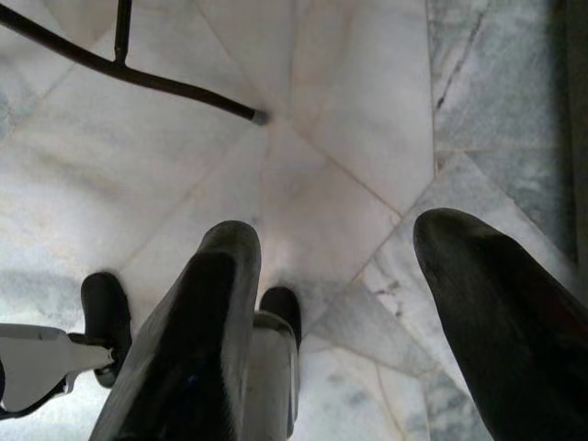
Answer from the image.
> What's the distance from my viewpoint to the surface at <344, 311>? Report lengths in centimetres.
around 63.4 centimetres
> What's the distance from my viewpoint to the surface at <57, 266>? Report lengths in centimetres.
around 64.6 centimetres
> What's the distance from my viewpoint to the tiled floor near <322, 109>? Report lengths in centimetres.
around 65.8 centimetres
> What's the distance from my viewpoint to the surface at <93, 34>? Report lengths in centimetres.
around 67.1 centimetres
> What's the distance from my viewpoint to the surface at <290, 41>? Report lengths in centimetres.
around 66.8 centimetres
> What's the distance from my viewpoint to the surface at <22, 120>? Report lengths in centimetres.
around 66.4 centimetres
